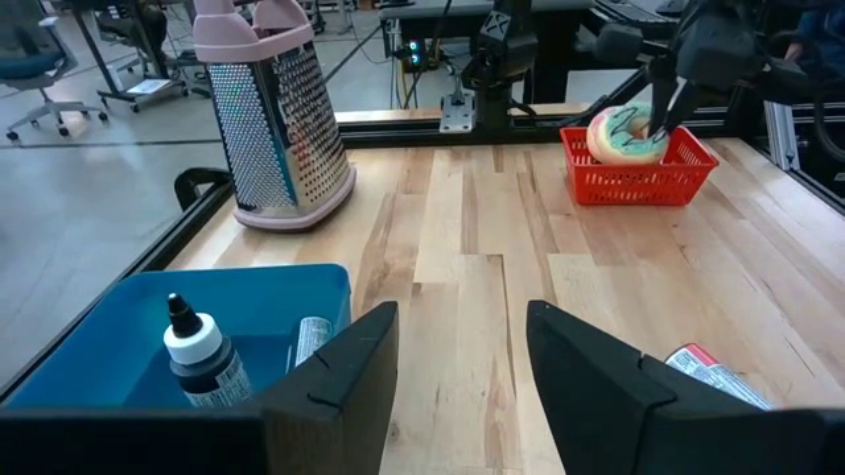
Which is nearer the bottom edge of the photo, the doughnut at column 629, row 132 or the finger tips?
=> The finger tips.
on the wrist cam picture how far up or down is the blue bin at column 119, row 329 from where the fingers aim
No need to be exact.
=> 12cm down.
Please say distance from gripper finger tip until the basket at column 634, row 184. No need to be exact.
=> 44cm.
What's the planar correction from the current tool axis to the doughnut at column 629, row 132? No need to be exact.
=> 21cm right and 1cm up.
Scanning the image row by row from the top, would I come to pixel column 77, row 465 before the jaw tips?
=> No.
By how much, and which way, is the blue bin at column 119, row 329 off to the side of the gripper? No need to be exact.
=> 25cm left.
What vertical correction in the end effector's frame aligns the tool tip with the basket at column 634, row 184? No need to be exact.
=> 5cm down.
